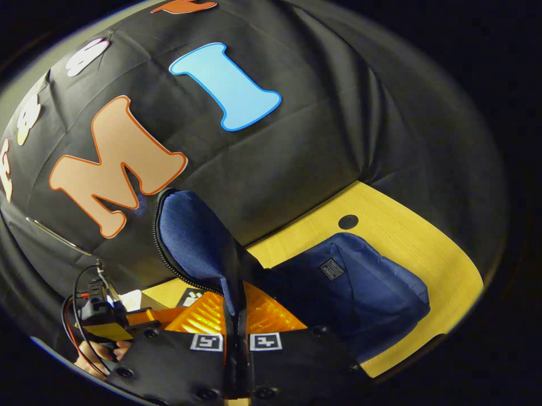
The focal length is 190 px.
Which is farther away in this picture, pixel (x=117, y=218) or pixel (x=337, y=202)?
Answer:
pixel (x=337, y=202)
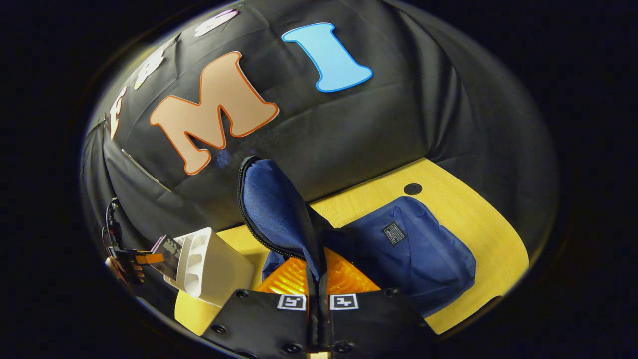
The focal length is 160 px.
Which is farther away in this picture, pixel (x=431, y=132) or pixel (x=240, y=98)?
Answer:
pixel (x=431, y=132)
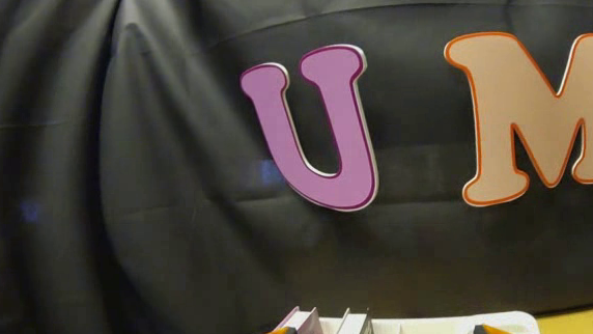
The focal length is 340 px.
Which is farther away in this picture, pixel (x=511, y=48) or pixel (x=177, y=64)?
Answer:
pixel (x=177, y=64)
